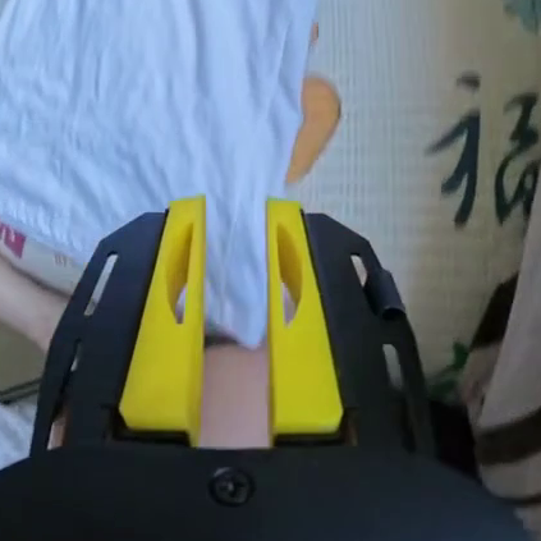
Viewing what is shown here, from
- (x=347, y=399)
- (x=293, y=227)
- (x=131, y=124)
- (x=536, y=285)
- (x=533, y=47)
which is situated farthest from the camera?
(x=131, y=124)

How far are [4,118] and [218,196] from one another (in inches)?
14.17

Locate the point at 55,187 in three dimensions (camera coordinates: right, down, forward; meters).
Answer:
(-0.235, -0.085, 0.341)

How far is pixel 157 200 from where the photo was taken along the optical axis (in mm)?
299

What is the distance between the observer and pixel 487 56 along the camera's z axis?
0.703 ft

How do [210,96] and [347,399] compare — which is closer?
[347,399]

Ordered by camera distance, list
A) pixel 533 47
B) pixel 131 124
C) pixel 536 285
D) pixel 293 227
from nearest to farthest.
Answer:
pixel 293 227 < pixel 536 285 < pixel 533 47 < pixel 131 124

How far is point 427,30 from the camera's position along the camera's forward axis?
22.5 centimetres

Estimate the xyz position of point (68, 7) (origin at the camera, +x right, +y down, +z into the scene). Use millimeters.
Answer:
(-258, -330, 330)

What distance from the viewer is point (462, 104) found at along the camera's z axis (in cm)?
22.3

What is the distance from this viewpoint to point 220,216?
0.281 meters

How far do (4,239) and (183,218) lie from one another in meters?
0.444

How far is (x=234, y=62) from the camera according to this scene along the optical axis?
27.1 centimetres

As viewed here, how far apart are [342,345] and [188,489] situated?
4.2 cm

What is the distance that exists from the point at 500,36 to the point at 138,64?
33.1 centimetres

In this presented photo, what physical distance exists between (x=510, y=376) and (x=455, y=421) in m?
0.137

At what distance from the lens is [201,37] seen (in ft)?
0.917

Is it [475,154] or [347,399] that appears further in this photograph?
[475,154]

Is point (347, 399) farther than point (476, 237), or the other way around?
point (476, 237)

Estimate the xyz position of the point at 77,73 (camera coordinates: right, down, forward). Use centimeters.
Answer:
(-21.8, -21.7, 32.6)

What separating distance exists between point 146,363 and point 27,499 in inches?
1.38

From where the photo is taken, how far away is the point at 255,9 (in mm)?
262

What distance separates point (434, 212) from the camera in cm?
23.7
